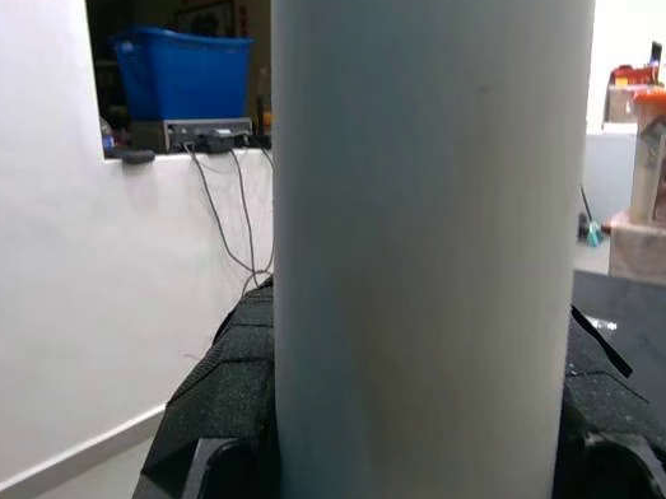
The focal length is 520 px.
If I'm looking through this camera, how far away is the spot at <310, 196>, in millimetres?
Roughly 61 mm from the viewpoint.
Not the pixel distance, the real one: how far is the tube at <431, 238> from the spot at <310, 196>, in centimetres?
Best guess: 1.5 cm.
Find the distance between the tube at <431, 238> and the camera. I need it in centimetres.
Its depth is about 5.8 cm.
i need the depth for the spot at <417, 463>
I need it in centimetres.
Its depth is about 5.8 cm.
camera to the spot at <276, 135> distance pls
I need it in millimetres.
Estimated at 64 mm.
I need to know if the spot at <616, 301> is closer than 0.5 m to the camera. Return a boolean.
false
